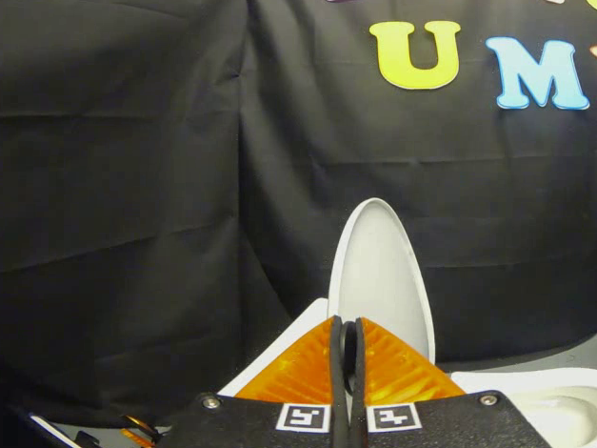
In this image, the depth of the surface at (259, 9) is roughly 102 cm.
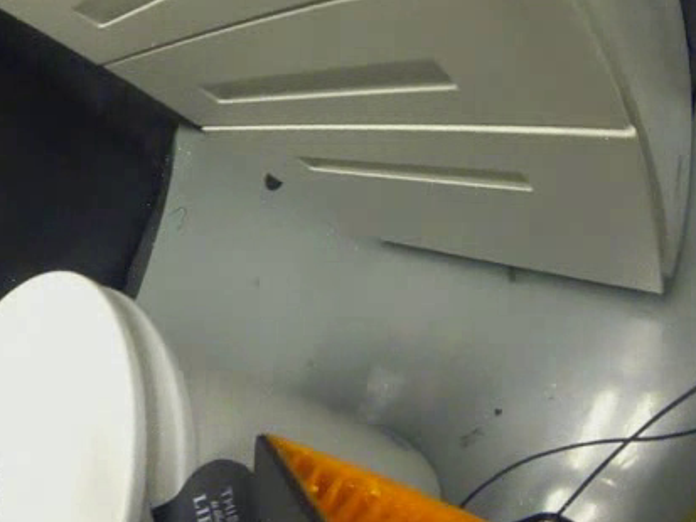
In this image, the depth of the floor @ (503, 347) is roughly 60 cm.
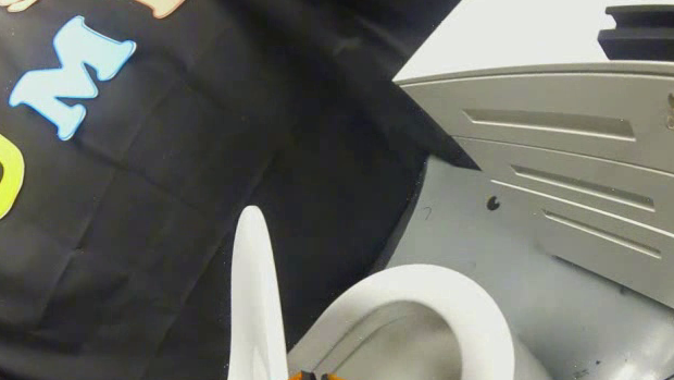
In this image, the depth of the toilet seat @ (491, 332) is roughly 28 cm.
